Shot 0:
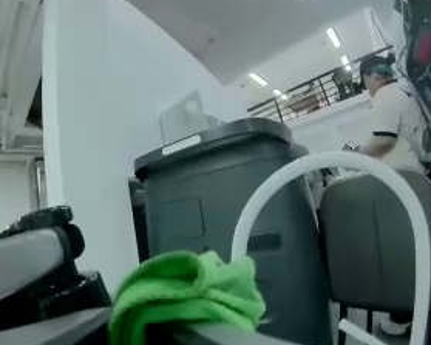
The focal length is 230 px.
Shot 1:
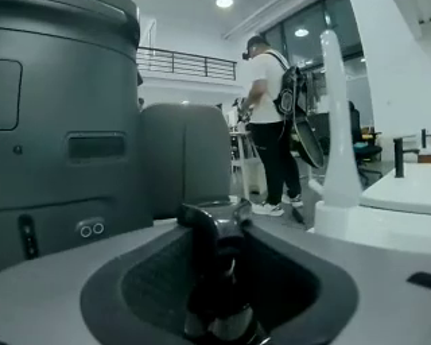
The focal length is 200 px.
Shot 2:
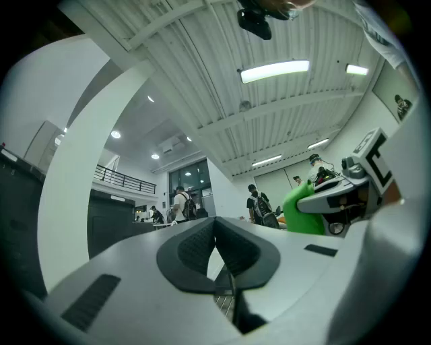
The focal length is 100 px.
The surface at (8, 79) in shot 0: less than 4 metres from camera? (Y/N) Y.
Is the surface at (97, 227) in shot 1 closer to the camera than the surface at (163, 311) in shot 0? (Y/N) N.
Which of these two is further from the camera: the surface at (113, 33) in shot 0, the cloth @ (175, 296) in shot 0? surface at (113, 33) in shot 0
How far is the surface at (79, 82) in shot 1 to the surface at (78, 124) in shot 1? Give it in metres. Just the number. 0.08
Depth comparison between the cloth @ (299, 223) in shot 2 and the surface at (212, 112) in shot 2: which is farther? surface at (212, 112) in shot 2
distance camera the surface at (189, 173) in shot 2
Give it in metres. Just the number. 6.86
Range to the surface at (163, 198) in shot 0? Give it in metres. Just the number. 0.76
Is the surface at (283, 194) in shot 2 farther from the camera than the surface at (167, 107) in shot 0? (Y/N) Y.
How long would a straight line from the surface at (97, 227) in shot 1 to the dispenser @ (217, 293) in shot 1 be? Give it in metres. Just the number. 0.35
